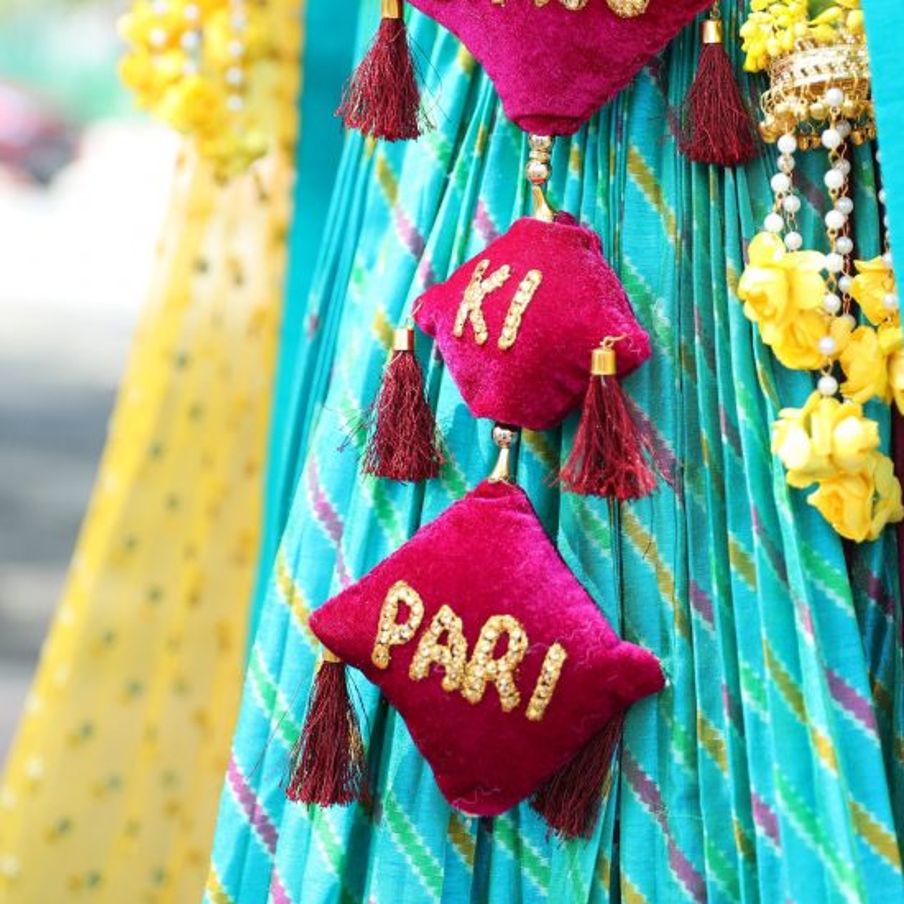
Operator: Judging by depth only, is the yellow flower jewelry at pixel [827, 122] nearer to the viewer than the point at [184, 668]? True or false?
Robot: True.
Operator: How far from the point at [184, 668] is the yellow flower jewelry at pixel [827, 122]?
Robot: 584 mm.
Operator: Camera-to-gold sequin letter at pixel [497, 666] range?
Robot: 929 mm.
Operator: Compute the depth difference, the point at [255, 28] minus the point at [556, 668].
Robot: 467 mm.
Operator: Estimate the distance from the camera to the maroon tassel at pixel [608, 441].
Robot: 934 mm.
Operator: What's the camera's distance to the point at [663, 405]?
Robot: 963 mm.
